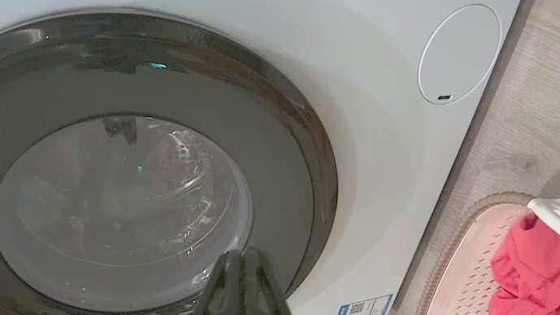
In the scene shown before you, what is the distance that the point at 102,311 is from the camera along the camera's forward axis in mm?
511

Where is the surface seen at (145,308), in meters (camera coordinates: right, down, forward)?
(-0.192, 0.215, 0.538)

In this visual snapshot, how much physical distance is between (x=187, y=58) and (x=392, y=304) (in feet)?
1.91

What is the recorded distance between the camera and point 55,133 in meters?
0.38

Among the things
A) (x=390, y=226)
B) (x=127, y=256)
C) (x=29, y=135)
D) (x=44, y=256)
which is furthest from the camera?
(x=390, y=226)

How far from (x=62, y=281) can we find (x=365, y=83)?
446 millimetres

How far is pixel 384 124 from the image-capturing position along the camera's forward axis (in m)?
0.51

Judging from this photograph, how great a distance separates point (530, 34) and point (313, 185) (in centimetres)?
33.4

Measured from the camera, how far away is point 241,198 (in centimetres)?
50.3

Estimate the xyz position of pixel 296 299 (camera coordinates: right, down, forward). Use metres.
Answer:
(0.025, 0.225, 0.621)

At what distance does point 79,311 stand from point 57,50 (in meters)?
0.35

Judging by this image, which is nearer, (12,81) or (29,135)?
(12,81)

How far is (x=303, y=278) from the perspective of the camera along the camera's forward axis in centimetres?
54.9

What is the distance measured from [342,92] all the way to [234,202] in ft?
0.61

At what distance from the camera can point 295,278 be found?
546mm

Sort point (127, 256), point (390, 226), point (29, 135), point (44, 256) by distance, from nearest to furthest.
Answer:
point (29, 135) < point (44, 256) < point (127, 256) < point (390, 226)

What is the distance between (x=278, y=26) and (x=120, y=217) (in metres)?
0.29

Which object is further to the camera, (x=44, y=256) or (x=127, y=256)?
(x=127, y=256)

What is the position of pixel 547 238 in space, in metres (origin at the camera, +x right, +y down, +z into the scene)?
(0.253, 0.077, 0.397)

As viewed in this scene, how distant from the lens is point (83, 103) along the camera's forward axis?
1.190ft

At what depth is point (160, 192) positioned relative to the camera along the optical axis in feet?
1.60

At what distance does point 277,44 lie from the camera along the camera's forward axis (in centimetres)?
41.6

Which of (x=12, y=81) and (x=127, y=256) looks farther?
(x=127, y=256)
